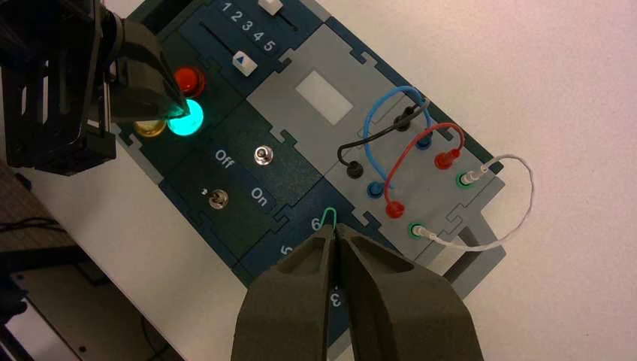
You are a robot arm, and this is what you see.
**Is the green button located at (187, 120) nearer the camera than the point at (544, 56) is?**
Yep.

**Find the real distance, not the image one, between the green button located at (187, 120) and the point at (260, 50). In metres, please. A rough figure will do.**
0.09m.

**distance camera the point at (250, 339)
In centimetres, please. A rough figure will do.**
7cm.

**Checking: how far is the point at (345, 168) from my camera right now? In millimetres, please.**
269mm.

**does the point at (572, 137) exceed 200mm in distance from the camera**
Yep.

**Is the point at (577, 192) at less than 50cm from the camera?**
Yep.

